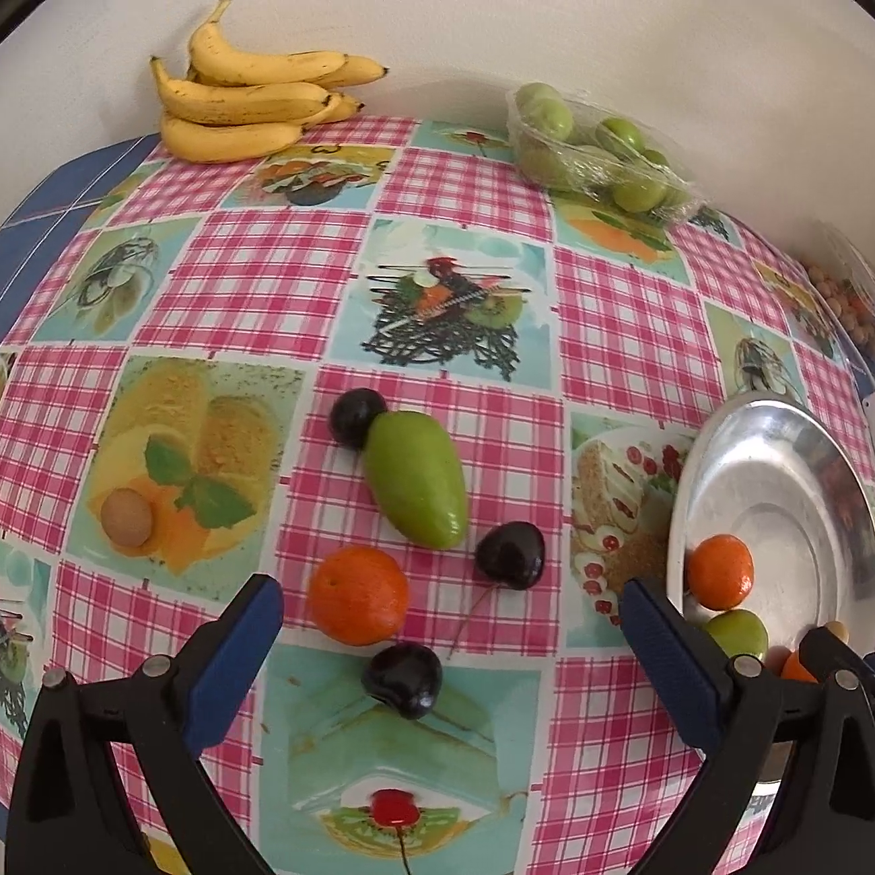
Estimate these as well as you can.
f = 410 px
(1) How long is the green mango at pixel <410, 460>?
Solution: It comes to about 2.1 inches.
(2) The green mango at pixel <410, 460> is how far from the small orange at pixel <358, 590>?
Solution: They're about 1.9 inches apart.
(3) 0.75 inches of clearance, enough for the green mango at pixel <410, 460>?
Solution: no
